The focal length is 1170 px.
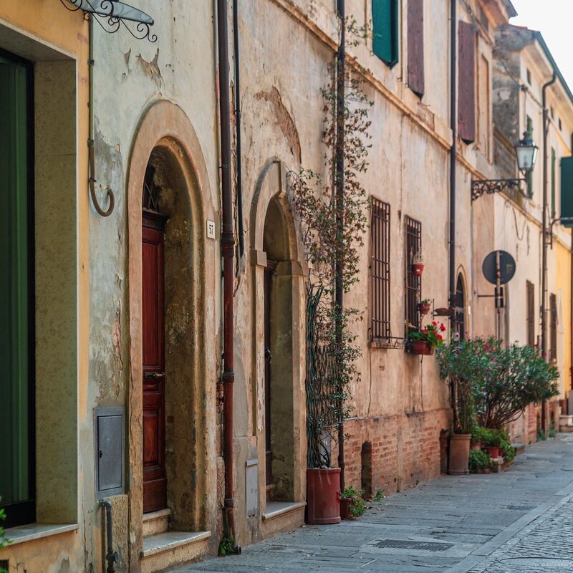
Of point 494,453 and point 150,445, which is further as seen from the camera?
point 494,453

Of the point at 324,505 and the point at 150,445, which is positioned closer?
the point at 150,445

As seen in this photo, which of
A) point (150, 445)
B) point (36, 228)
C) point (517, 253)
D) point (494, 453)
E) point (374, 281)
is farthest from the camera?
point (517, 253)

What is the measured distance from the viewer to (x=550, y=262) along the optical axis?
92.7ft

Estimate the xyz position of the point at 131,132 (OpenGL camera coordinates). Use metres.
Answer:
(-0.99, 0.98, -7.49)

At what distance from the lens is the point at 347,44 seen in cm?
1206

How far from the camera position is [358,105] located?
41.3 ft

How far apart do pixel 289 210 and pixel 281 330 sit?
1091 millimetres

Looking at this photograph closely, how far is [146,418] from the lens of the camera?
825 centimetres

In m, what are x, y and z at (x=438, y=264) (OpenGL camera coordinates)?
(2.14, 0.31, -16.48)

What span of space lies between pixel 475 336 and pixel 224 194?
34.6ft

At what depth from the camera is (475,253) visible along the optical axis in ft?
64.0

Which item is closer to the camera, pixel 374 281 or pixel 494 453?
pixel 374 281

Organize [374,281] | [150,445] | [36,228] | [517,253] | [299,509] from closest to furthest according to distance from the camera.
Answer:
[36,228], [150,445], [299,509], [374,281], [517,253]

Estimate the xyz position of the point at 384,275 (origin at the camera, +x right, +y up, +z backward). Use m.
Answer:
(1.13, 0.13, -13.52)

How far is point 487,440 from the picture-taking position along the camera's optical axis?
1698 centimetres

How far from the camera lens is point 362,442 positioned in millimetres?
12398

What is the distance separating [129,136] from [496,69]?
58.8ft

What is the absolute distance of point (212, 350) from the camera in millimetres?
8641

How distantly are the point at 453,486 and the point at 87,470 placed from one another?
8483mm

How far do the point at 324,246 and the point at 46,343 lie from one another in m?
4.84

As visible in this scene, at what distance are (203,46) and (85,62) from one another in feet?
6.33

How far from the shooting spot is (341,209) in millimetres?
11148
